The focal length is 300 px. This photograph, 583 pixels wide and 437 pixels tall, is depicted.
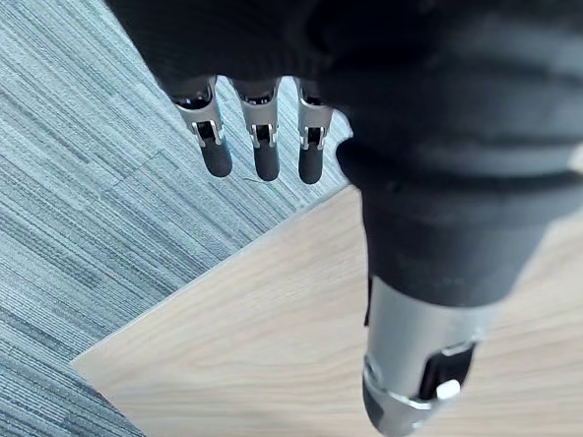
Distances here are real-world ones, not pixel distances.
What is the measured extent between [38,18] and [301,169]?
1.012 m

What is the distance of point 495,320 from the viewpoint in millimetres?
138

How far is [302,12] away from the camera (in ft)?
0.163

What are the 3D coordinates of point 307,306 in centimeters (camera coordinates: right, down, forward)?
(1.0, 5.5, 18.5)

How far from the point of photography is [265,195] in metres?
1.099

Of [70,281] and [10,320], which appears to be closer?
[10,320]

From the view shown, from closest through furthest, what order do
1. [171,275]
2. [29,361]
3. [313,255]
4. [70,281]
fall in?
[313,255], [29,361], [70,281], [171,275]

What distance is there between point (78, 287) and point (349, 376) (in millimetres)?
586

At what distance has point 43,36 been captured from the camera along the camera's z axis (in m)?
0.775

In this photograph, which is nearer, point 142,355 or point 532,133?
point 532,133

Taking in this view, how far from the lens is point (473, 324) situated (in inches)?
2.10

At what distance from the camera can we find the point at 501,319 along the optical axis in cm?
13.7

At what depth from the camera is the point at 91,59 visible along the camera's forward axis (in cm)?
84.3

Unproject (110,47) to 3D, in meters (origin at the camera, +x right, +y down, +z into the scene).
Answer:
(-0.527, -0.498, 0.911)

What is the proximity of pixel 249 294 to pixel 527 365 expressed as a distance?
0.521 ft

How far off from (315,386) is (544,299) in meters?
0.164

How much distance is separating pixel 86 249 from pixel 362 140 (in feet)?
2.353

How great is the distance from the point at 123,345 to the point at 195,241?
0.479 m

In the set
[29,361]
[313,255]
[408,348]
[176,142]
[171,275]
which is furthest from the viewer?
[176,142]

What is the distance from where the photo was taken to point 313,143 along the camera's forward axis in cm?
15.9

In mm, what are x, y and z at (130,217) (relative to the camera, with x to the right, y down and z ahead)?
(-377, -3, 714)

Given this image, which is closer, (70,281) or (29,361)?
(29,361)

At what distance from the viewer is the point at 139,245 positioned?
2.291 ft
